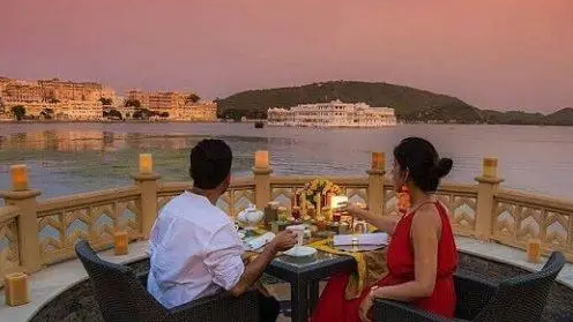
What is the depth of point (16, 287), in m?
3.342
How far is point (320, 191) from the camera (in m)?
3.318
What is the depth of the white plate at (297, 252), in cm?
259.0
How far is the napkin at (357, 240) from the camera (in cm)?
283.6
